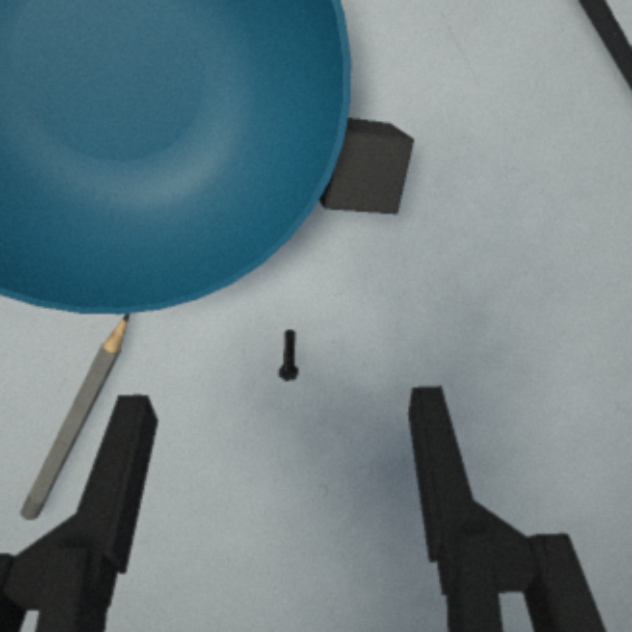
Query: Is the pencil at pixel (x=74, y=421) less than 30 cm away from the gripper tips or not?
A) Yes
B) No
Result: A) Yes
Query: Is the pencil at pixel (x=594, y=2) less than 10 cm away from the gripper tips or not?
A) Yes
B) No
Result: B) No
Query: Is the bolt less than 40 cm away from the gripper tips or not?
A) No
B) Yes
Result: B) Yes
Query: Is the block at pixel (x=368, y=168) less than 20 cm away from the gripper tips or not?
A) No
B) Yes
Result: B) Yes
Query: Is the bowl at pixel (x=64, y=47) less than 10 cm away from the gripper tips or not?
A) Yes
B) No
Result: B) No
Query: Is the spot at pixel (x=509, y=105) less than 9 cm away from the gripper tips or not?
A) No
B) Yes
Result: A) No
